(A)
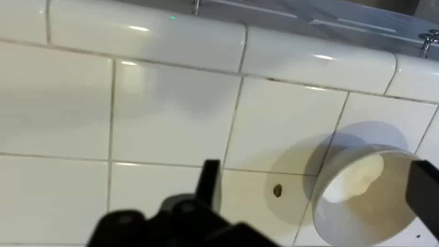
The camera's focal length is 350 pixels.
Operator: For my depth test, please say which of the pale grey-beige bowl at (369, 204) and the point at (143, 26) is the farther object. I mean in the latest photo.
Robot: The pale grey-beige bowl at (369, 204).
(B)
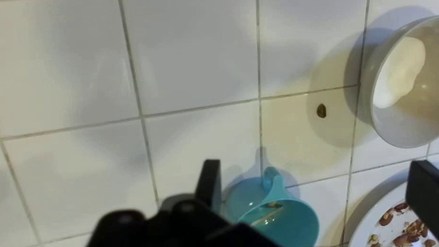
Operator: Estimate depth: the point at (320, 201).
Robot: 40.8 cm.
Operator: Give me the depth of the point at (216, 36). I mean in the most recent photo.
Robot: 30.5 cm.
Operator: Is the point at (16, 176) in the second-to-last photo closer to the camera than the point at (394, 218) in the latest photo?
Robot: Yes.
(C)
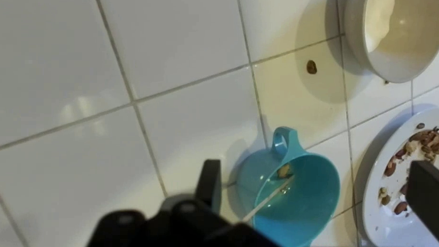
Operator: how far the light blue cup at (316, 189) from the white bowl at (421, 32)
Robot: 20.0 cm.
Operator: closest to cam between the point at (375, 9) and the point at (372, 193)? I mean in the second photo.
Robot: The point at (375, 9).
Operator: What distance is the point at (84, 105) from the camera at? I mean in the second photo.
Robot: 30.2 cm.
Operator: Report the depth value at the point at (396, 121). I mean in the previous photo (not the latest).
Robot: 34.5 cm.
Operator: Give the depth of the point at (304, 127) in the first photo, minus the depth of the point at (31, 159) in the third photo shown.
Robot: 8.5 cm.
